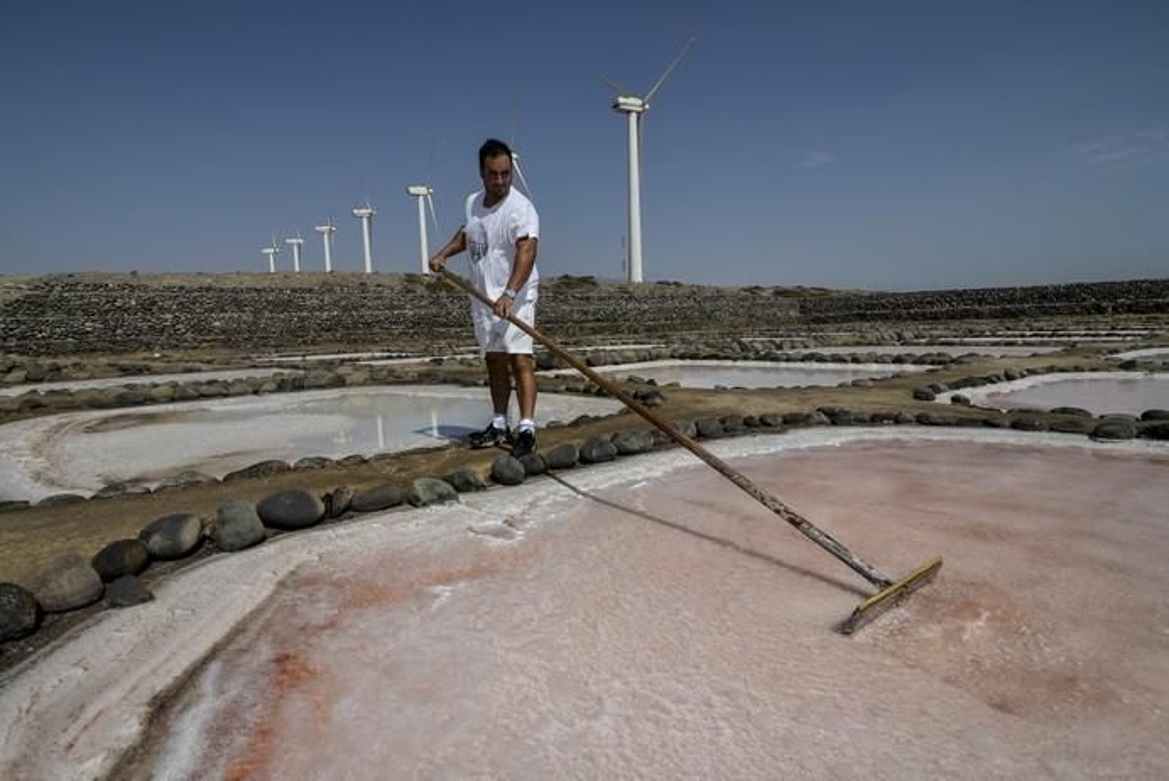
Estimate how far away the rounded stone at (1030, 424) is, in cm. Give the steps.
Opposite edges: (1009, 424), (1046, 425)
Actual span ≈ 24.7 cm
Apparent span = √((1046 - 1009)² + (425 - 424)²) = 37 px
Focal length ≈ 680 px
Distance = focal length × actual span / apparent span = 680 × 24.7 / 37 = 453.9 cm
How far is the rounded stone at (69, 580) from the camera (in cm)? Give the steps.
Opposite edges: (37, 601), (96, 571)
Actual span ≈ 21.0 cm
Apparent span = √((96 - 37)² + (601 - 571)²) = 66 px
Distance = focal length × actual span / apparent span = 680 × 21.0 / 66 = 216.4 cm
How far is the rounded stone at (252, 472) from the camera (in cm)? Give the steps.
Opposite edges: (221, 480), (290, 465)
Actual span ≈ 40.0 cm
Apparent span = √((290 - 221)² + (480 - 465)²) = 71 px
Distance = focal length × actual span / apparent span = 680 × 40.0 / 71 = 383.1 cm
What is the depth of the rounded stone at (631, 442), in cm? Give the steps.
Opposite edges: (613, 444), (655, 441)
Actual span ≈ 25.9 cm
Apparent span = √((655 - 613)² + (444 - 441)²) = 42 px
Distance = focal length × actual span / apparent span = 680 × 25.9 / 42 = 419.3 cm
